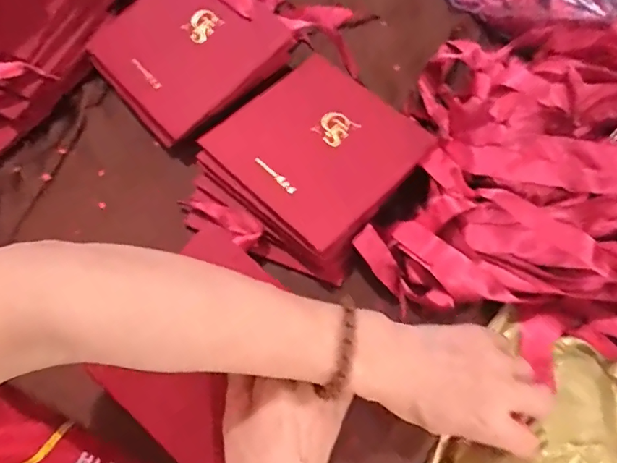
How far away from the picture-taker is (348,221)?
358mm

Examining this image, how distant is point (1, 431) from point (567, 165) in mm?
507

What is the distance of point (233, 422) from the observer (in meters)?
0.306

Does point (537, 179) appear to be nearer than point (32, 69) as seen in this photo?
Yes

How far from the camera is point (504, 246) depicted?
0.348m

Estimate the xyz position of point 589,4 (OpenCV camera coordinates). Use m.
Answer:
(0.240, -0.194, 0.406)

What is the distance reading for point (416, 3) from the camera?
513mm

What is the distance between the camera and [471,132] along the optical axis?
1.152 ft

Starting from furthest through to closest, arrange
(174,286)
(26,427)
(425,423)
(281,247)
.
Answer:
(26,427), (281,247), (425,423), (174,286)

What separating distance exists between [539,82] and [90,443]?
0.475 metres

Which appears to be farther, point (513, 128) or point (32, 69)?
point (32, 69)

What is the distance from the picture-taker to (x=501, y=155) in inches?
13.44

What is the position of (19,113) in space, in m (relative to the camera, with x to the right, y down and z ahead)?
(-0.256, -0.104, 0.420)

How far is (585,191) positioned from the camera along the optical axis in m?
0.336

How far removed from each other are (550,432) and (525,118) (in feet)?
0.740

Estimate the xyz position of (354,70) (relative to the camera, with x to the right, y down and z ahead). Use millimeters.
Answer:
(42, -147, 434)

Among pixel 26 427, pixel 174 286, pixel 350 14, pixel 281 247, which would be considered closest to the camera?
pixel 174 286

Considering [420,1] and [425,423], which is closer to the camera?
[425,423]

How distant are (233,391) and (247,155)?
0.183 metres

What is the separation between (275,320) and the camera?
267 mm

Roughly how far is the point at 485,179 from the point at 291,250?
6.15 inches

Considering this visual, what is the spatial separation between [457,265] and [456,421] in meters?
0.113

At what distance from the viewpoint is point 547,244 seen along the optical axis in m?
0.340
